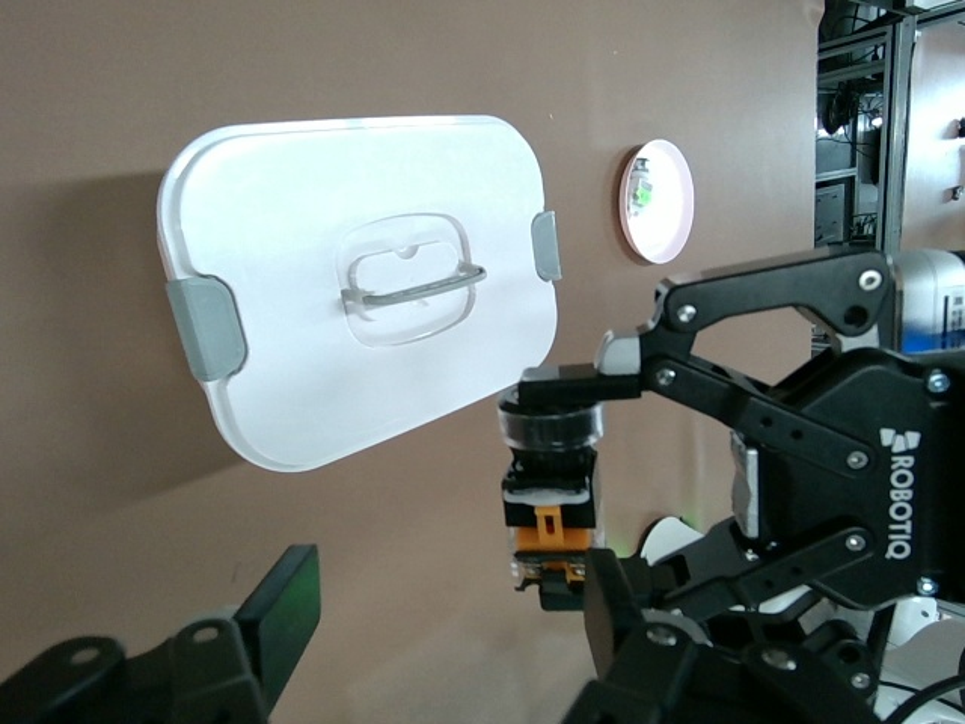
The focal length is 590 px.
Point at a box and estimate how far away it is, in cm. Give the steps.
Location: (302, 346)
Endpoints: (337, 120), (391, 436)
Size in pixels = √((391 − 337)² + (436 − 120)²) = 321 px
Real size ≈ 23.8 cm
Depth = focal length × real size ÷ size in pixels = 590 × 23.8 ÷ 321 = 43.7 cm
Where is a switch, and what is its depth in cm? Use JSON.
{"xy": [552, 498], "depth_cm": 18.2}
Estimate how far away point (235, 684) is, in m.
0.089
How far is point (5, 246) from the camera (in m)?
0.414
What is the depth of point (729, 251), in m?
1.093
